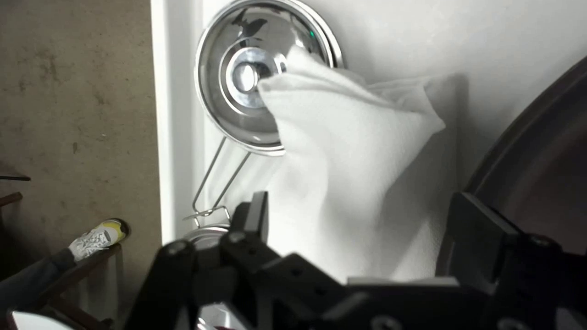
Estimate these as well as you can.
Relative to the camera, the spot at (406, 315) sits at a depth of 8.5 centimeters.
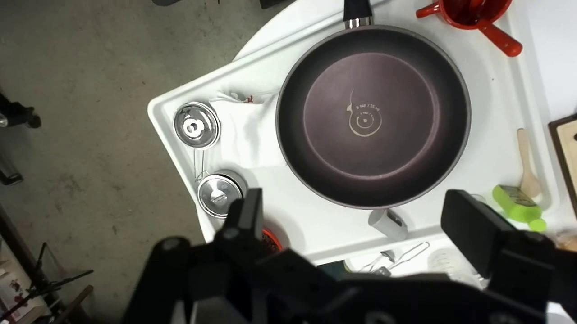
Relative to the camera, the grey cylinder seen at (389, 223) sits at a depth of 64.3 centimeters.
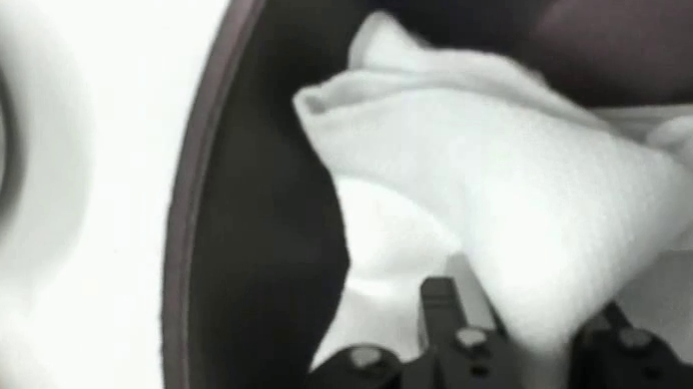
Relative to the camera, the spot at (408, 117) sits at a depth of 16.0 centimeters.
